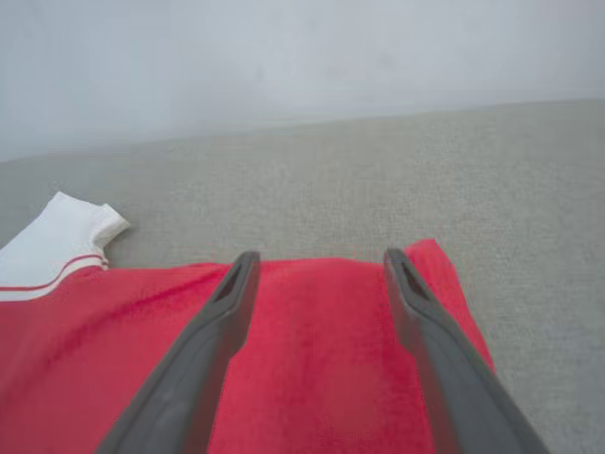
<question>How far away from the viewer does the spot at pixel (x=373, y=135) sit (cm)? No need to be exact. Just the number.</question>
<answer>33</answer>
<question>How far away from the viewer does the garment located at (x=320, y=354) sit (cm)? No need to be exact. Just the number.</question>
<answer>18</answer>
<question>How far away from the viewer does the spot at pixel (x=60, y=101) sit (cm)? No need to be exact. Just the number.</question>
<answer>55</answer>
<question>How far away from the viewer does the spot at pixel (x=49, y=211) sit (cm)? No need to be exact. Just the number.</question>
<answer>33</answer>
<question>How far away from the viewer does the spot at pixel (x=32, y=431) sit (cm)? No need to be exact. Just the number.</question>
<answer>18</answer>
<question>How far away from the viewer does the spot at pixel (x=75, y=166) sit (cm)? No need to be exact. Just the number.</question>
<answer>39</answer>
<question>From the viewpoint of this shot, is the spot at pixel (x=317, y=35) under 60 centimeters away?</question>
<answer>yep</answer>
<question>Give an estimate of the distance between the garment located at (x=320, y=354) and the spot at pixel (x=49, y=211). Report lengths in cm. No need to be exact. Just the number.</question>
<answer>31</answer>
